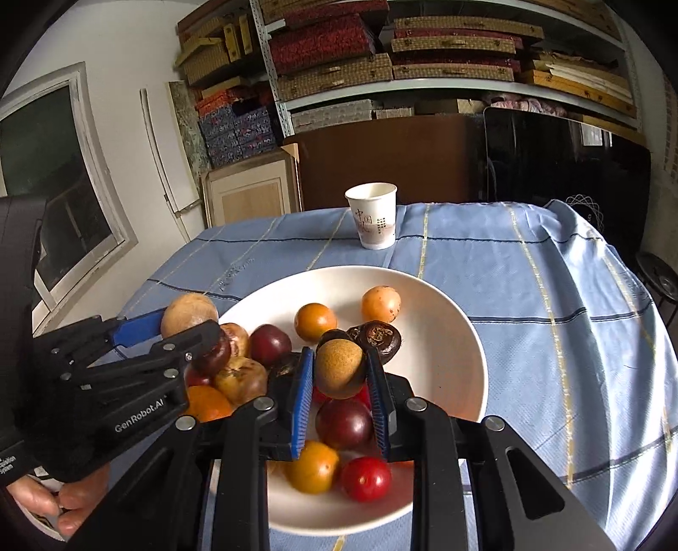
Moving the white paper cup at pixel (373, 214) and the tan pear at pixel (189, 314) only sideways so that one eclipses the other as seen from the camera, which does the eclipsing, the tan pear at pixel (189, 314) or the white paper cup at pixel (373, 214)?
the tan pear
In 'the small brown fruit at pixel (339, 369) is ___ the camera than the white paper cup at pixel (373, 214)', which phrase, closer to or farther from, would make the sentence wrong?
farther from
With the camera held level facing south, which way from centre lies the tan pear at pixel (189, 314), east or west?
east
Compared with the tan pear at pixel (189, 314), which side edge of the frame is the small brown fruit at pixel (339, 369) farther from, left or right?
left
